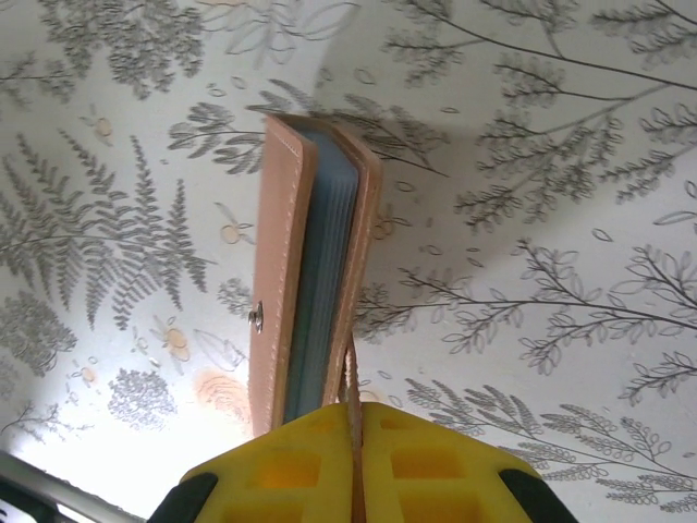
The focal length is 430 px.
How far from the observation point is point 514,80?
0.12 meters

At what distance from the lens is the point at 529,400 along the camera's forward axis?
5.85 inches

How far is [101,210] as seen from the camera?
197mm

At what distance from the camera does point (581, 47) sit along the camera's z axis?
11.2 centimetres

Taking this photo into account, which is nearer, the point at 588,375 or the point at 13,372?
the point at 588,375

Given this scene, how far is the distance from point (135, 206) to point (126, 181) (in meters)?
0.01

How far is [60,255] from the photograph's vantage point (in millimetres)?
218

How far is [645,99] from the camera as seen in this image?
0.364 ft

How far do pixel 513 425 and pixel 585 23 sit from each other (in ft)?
0.43

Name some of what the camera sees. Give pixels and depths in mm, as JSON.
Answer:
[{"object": "holder", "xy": [285, 274], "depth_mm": 87}]

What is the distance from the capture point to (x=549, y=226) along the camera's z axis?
129mm

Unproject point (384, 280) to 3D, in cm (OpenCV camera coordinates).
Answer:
(1.2, 0.7, 15.5)

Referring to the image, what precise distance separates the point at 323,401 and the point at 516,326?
7.5cm

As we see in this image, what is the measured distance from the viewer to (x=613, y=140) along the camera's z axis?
11.6cm

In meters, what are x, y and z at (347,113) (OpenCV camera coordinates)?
(-0.001, -0.049, 0.141)

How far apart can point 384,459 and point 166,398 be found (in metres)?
0.19

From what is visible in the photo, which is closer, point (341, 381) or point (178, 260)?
point (341, 381)
